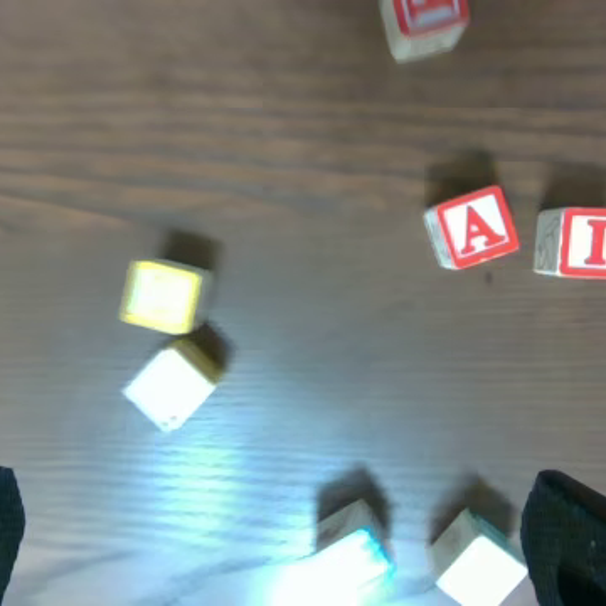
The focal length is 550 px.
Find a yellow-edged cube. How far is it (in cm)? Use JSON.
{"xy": [167, 285], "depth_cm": 25.7}
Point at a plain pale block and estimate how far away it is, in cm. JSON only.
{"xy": [482, 571], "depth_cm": 25.5}
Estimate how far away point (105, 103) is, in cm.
28.2
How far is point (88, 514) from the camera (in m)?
0.31
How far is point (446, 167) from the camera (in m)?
0.27
